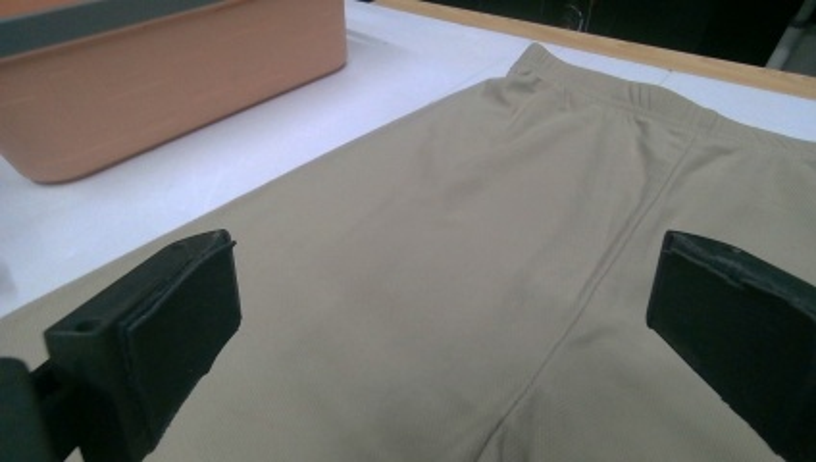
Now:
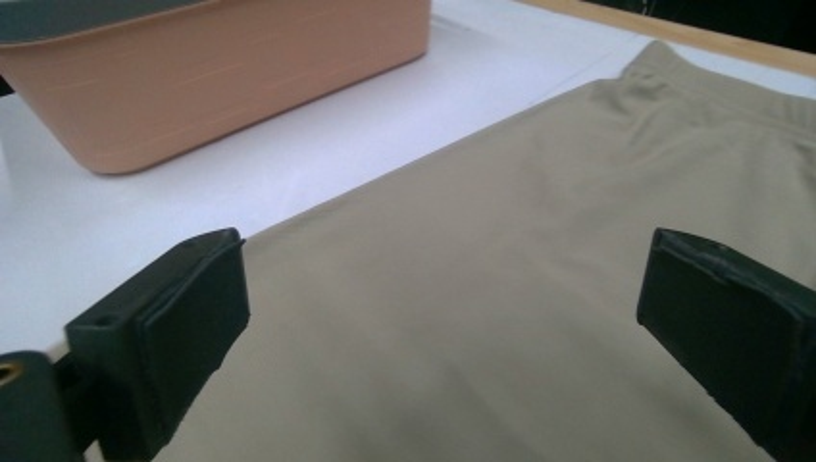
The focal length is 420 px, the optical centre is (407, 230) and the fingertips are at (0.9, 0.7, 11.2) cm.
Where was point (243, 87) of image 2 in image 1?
[171, 101]
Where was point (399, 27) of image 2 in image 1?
[317, 43]
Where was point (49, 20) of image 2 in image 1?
out of view
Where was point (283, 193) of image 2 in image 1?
[209, 188]
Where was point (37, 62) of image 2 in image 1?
out of view
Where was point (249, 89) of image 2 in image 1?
[177, 102]
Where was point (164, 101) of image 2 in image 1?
[97, 114]
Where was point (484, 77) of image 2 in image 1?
[394, 83]
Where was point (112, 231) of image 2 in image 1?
[52, 230]
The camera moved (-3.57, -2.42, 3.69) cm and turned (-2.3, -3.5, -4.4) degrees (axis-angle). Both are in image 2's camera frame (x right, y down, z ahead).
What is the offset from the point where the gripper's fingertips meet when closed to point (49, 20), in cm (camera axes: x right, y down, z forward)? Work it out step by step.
Same point in image 1: out of view, so can't triangulate
Depth by eye: about 16.7 cm
Right of the camera: about -14.4 cm
Down from the camera: about -8.4 cm
Offset = (right, down, depth) - fingertips = (-14.4, -8.4, 16.7) - (0.9, 0.7, 11.2) = (-15.3, -9.1, 5.5) cm
Is that point where the fingertips would close? no
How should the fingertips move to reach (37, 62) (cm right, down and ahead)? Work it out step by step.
Same point in image 1: out of view, so can't triangulate
Depth by eye: about 17.5 cm
Right of the camera = (x - centre x) * depth / focal length = (37 - 407) * 17.5 / 420 = -15.4 cm
Down from the camera = (y - centre y) * depth / focal length = (62 - 230) * 17.5 / 420 = -7.0 cm
Offset = (right, down, depth) - fingertips = (-15.4, -7.0, 17.5) - (0.9, 0.7, 11.2) = (-16.3, -7.7, 6.3) cm
Is that point where the fingertips would close? no
